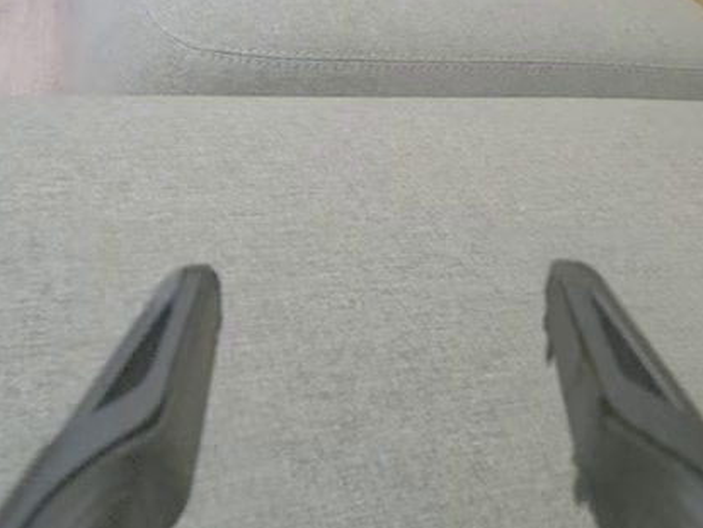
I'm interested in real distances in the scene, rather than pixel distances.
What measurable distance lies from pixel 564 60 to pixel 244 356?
45.9cm

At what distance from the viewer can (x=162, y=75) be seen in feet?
1.810

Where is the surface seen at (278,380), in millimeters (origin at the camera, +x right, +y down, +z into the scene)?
(-20, 31, 227)

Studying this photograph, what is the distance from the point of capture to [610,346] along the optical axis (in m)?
0.088

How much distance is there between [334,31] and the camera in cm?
56.5

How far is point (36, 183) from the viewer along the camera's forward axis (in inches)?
11.62

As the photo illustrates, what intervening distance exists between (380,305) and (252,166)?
0.096 meters

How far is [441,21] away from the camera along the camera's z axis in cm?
59.8

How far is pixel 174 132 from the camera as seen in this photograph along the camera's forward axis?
1.142 feet

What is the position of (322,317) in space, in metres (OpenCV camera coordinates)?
(-0.008, 0.016, 0.249)

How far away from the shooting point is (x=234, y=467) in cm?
20.3

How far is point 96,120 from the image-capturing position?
1.153ft

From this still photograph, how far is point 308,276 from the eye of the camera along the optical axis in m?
0.265

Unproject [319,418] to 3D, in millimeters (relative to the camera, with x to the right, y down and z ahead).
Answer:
(-8, 40, 218)

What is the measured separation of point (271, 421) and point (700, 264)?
176mm
